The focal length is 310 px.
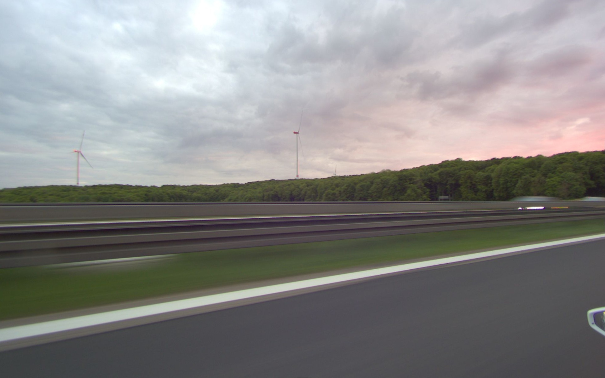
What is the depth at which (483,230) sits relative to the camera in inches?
402

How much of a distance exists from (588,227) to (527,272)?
400 inches

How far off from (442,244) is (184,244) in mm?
6315

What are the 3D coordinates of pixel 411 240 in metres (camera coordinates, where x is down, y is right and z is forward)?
(1.25, 2.81, 8.18)

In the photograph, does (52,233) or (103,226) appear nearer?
(52,233)

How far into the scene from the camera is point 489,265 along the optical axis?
6.38 meters

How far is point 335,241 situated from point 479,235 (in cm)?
497

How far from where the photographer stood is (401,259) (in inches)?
259

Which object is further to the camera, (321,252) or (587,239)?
(587,239)

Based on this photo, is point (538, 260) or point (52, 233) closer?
point (52, 233)

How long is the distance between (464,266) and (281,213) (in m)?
3.79

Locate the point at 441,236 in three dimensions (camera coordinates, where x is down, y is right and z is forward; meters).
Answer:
(1.26, 3.97, 8.97)

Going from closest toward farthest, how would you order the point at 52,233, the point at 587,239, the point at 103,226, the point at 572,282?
the point at 572,282 → the point at 52,233 → the point at 103,226 → the point at 587,239

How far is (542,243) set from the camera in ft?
29.7

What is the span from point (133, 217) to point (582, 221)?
18.2 meters

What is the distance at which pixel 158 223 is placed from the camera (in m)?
6.74

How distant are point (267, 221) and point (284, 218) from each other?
724mm

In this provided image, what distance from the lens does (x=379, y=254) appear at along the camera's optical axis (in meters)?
6.73

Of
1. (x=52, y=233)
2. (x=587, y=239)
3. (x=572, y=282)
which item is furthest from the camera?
(x=587, y=239)

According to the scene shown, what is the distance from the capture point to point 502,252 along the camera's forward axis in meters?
7.72

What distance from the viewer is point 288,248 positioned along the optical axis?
6573 millimetres

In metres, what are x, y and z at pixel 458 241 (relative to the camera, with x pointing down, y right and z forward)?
(1.32, 4.19, 8.50)

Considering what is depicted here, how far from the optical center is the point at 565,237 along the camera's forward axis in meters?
10.3
